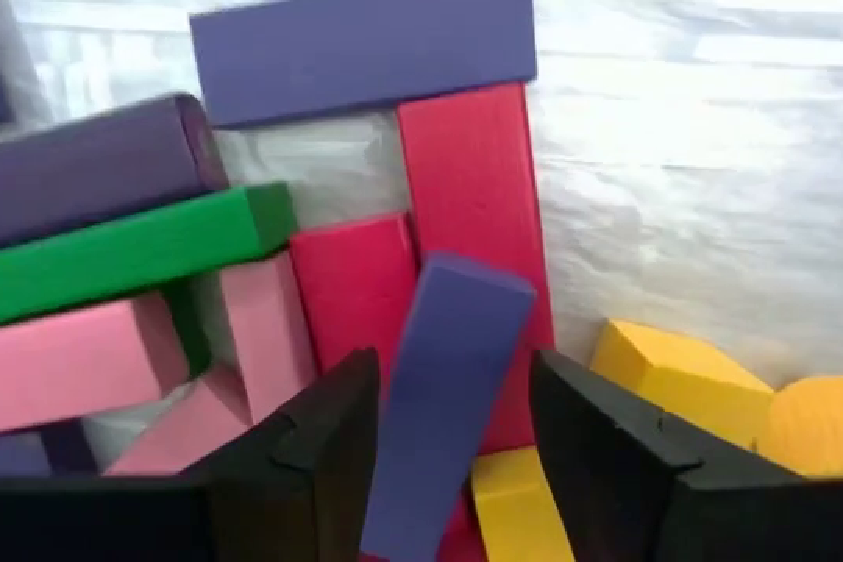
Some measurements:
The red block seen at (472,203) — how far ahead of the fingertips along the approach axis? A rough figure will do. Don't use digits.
one inch

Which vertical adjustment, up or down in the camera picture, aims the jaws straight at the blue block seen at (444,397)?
down

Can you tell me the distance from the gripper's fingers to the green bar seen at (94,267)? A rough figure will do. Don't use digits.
three inches

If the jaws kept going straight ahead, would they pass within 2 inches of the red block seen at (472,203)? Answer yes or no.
yes

